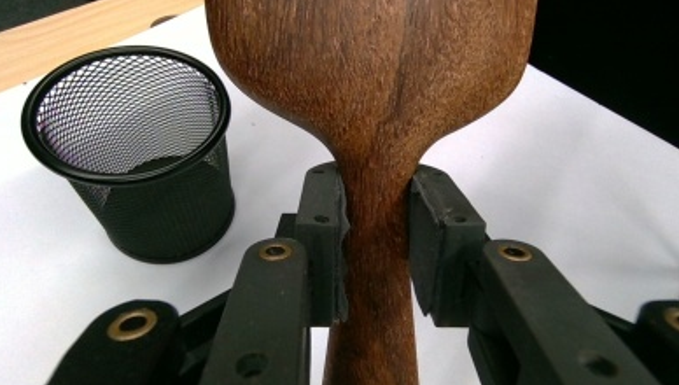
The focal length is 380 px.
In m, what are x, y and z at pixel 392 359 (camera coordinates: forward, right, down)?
(0.102, 0.015, 0.046)

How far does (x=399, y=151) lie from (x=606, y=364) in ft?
0.21

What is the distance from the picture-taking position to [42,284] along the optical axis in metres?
0.23

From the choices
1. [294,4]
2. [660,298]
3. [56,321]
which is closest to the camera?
[294,4]

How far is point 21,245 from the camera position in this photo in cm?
23.7

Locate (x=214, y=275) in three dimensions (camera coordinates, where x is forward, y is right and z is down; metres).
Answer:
(0.245, -0.080, 0.053)

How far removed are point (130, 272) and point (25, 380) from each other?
70 millimetres

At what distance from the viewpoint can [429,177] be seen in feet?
0.33

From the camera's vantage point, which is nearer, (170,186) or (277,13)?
(277,13)

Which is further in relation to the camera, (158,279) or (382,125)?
(158,279)

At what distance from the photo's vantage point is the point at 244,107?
326 millimetres

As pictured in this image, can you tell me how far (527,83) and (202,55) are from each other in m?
0.34

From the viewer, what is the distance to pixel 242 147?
0.996ft

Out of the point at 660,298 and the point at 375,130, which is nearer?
the point at 375,130

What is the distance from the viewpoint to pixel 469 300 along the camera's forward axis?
0.08 m

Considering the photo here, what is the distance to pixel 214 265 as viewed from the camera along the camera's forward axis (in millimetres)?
249

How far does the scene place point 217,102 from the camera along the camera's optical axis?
0.20m

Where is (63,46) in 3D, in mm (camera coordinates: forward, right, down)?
(359, -256, -136)

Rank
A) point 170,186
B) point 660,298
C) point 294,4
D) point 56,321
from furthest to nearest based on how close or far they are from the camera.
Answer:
point 660,298 → point 56,321 → point 170,186 → point 294,4

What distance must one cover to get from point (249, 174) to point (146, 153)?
7.1 cm

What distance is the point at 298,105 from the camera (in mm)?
96

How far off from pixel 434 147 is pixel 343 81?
0.26 metres

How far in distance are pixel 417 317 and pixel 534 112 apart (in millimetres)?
265
